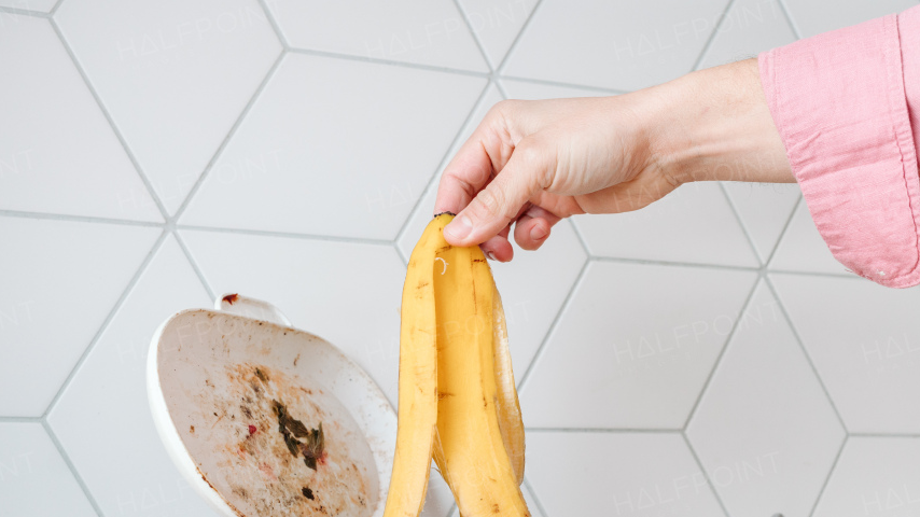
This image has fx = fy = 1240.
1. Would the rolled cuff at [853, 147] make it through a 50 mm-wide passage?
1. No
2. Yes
1.
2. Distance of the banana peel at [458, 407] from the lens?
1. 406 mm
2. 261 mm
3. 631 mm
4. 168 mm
3.
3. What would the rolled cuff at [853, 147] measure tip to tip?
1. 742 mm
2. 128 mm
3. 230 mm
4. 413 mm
2.
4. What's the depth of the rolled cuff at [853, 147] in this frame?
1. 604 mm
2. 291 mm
1.
